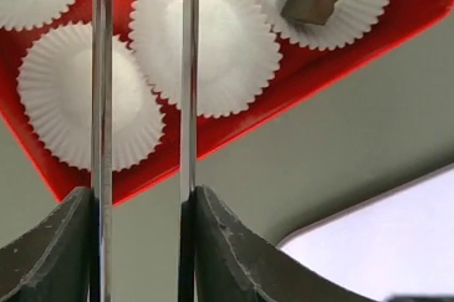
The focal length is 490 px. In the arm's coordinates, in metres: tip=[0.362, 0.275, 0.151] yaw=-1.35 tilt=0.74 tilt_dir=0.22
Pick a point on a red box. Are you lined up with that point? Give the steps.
Red box: pixel (413, 1)
Going straight down, the gripper lands at: (146, 144)
Offset right in the picture ≈ 0.124 m
Offset up in the picture ≈ 0.069 m
Picture right, in the arm's axes = (cos(yaw), sin(yaw)) = (cos(-1.35), sin(-1.35)) = (0.219, -0.976)
Picture up, in the arm's axes = (-sin(yaw), cos(yaw)) = (0.976, 0.219)
Move = offset right * picture right + offset up * picture up = 0.124 * (0.219, -0.976) + 0.069 * (0.976, 0.219) = (0.095, -0.106) m
New position = tip + move = (0.362, 0.275) + (0.095, -0.106) = (0.457, 0.169) m
Distance to move = sqrt(0.095^2 + (-0.106)^2) = 0.142 m
Lined up (within 0.02 m)? 0.142 >= 0.02, so no
